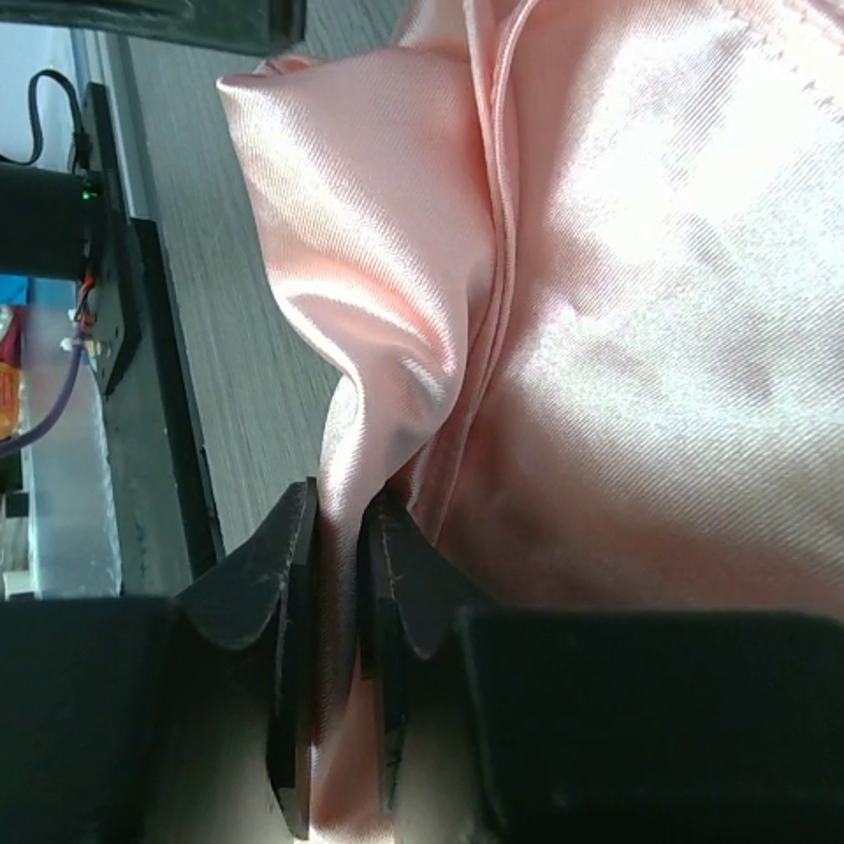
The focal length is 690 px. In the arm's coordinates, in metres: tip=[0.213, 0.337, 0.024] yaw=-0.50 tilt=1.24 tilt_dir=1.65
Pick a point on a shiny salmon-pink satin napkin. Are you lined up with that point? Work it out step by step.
Shiny salmon-pink satin napkin: at (593, 245)
Spot straight below the gripper: (383, 502)
Offset right in the picture ≈ 0.060 m
Offset up in the picture ≈ 0.043 m
Picture right, in the arm's axes = (cos(yaw), sin(yaw)) = (cos(-0.50), sin(-0.50)) = (0.878, -0.479)
Picture up, in the arm's axes = (-sin(yaw), cos(yaw)) = (0.479, 0.878)
Move = offset right × picture right + offset up × picture up = 0.060 × (0.878, -0.479) + 0.043 × (0.479, 0.878) = (0.073, 0.009) m
Target = tip + move = (0.213, 0.337) + (0.073, 0.009) = (0.286, 0.346) m
Length of the move = √(0.073² + 0.009²) = 0.074 m
Lined up (within 0.02 m)? 0.074 ≥ 0.02, so no
